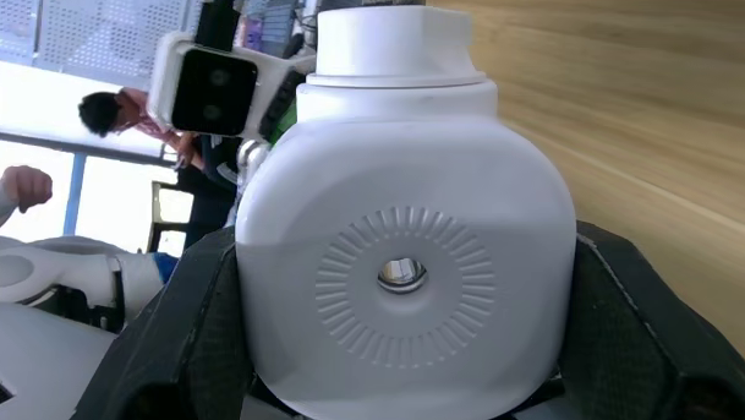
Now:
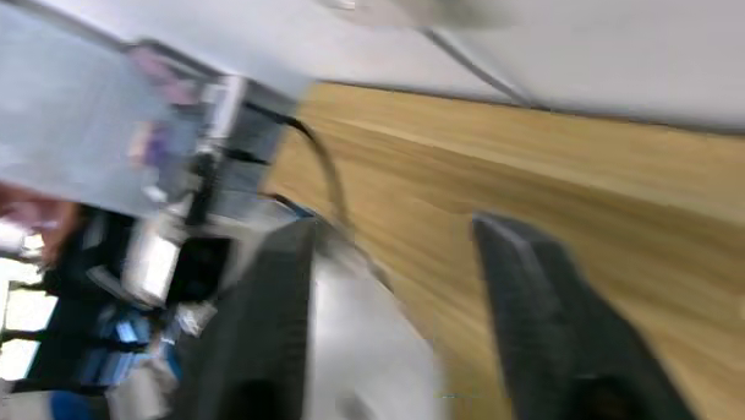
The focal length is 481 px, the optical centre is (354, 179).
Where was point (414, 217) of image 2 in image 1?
[523, 53]
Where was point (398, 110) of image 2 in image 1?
out of view
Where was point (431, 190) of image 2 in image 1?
[543, 17]
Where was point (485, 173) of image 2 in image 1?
out of view
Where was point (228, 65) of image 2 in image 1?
out of view
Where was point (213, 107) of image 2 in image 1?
out of view
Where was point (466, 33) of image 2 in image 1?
out of view
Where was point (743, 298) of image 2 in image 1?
out of view
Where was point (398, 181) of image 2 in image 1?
[503, 15]
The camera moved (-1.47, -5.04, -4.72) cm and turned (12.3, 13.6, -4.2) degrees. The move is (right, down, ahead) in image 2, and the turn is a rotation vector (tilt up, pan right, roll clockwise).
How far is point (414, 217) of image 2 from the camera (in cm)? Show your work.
Same point in image 1: (523, 53)
Lens distortion: small
Corrected for the turn = (523, 53) rotated by (-12.3, -13.6, 4.2) degrees = (404, 171)
Parallax in y = 171 − 217 = -46 px
Pixels from centre = 171 − 179 = -8 px
Depth = (focal length × move down − pixels from centre × move ahead) ÷ parallax = (481 × (-5.04) − (-8) × (-4.72)) ÷ (-46) = (-2424.24 − 37.76) ÷ (-46) = -2462 ÷ (-46) = 53.5 cm
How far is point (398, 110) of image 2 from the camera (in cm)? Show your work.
Same point in image 1: out of view, so can't triangulate
Depth by eye ≈ 60.3 cm
